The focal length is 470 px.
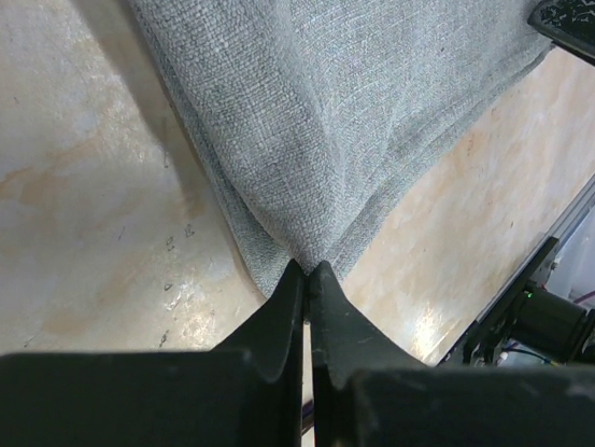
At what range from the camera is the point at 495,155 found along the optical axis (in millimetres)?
304

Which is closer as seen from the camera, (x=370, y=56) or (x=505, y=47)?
(x=370, y=56)

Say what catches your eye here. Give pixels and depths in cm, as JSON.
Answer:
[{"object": "napkin", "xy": [352, 83], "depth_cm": 16.2}]

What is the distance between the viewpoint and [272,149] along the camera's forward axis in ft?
0.437

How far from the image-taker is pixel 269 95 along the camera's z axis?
0.419 ft

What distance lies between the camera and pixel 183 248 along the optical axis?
14.3cm

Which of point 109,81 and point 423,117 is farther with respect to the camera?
point 423,117

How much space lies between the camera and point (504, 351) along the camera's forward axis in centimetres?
49.2

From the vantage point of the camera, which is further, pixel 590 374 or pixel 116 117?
pixel 116 117

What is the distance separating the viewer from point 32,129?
0.100 meters

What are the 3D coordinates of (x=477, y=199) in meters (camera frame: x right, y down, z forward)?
(0.121, -0.016, 0.308)

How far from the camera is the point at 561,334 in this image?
0.444m

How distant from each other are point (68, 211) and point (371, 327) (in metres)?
0.076

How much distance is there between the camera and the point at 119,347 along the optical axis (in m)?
0.140

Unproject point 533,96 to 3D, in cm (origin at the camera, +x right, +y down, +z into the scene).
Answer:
(16.3, -8.8, 31.3)

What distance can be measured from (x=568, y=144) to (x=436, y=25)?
1.044 feet

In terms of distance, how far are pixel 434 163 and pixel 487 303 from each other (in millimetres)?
266
